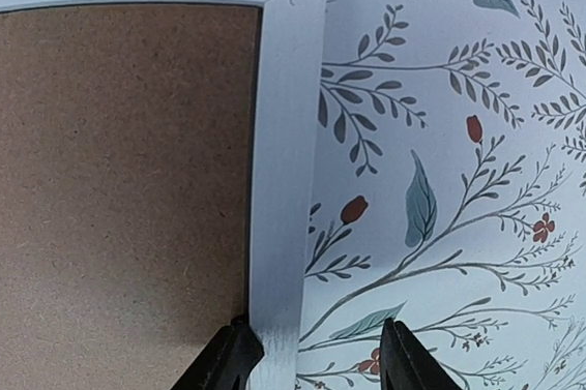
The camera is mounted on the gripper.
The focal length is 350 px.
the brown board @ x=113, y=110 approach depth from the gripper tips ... 0.015 m
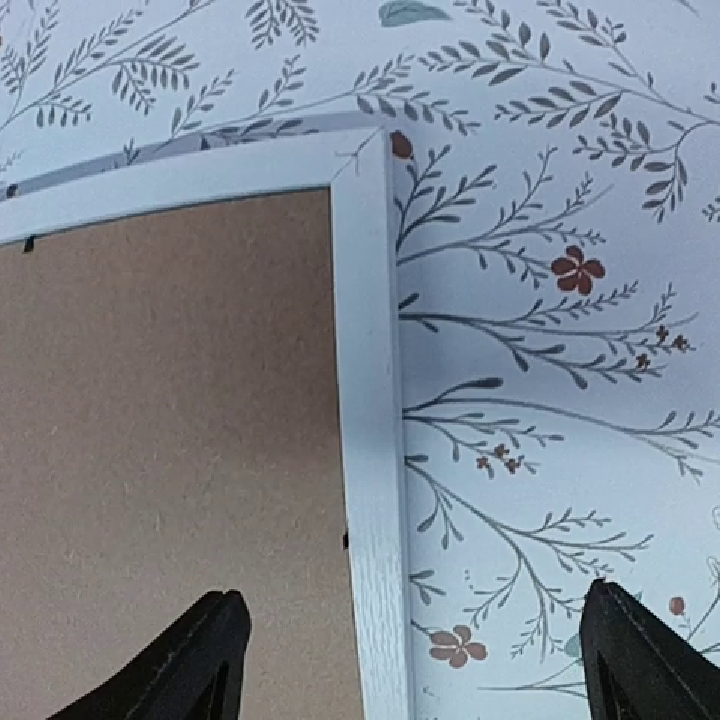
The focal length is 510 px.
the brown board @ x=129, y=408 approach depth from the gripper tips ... 0.066 m
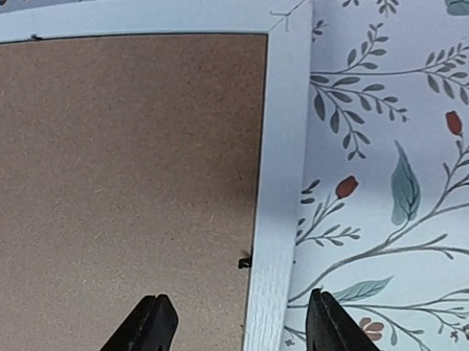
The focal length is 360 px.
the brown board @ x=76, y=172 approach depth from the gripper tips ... 0.065 m
